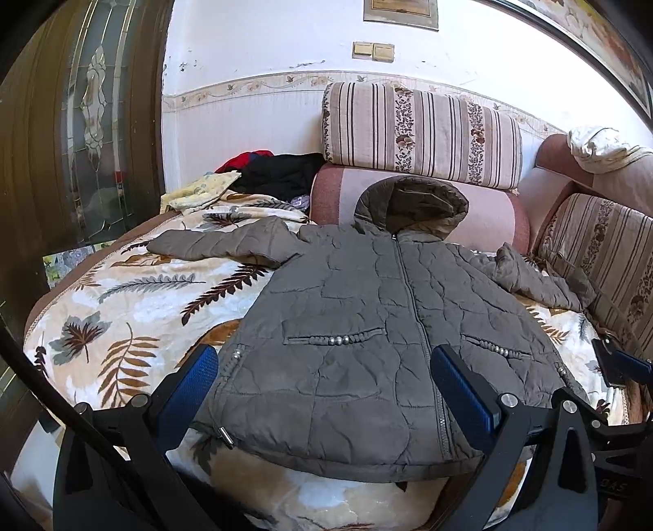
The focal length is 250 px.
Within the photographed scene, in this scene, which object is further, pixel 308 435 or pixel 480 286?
pixel 480 286

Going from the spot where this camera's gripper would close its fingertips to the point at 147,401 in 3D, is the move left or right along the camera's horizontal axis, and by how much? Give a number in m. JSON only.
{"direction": "left", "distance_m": 0.060}

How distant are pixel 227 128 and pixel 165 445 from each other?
1265mm

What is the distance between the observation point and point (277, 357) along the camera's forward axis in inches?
10.23

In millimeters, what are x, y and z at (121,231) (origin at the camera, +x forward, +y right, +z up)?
(889, -969, 199)

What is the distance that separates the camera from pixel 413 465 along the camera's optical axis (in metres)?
0.163

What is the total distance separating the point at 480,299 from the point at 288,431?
0.396m

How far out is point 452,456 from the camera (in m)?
0.160

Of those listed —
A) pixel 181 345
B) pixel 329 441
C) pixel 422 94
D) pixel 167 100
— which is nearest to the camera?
pixel 329 441

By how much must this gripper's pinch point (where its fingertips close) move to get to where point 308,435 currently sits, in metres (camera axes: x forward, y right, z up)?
(0.055, -0.014, -0.105)

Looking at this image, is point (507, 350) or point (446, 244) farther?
point (446, 244)

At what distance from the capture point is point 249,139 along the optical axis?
3.285ft

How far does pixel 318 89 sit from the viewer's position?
2.790ft

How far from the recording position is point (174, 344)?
31.2 cm

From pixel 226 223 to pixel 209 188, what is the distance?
268 mm

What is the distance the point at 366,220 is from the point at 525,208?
0.700 m

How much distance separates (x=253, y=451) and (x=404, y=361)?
0.616 ft

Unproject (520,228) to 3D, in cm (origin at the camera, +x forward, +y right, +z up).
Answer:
(69.3, 70.1, 16.1)

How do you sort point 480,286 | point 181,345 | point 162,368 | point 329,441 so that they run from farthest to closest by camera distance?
point 480,286, point 181,345, point 162,368, point 329,441

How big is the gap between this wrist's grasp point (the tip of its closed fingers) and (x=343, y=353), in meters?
0.153

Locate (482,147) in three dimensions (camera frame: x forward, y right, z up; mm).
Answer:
(688, 563, 451)

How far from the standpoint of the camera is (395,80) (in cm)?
77.5

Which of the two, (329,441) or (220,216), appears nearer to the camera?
(329,441)

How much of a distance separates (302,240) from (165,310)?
1.103 ft

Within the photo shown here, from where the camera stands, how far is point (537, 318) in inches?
15.79

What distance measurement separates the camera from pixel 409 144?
72.3 centimetres

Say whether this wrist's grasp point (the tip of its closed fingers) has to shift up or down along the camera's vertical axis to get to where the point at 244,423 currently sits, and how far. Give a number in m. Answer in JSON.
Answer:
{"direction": "down", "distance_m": 0.099}
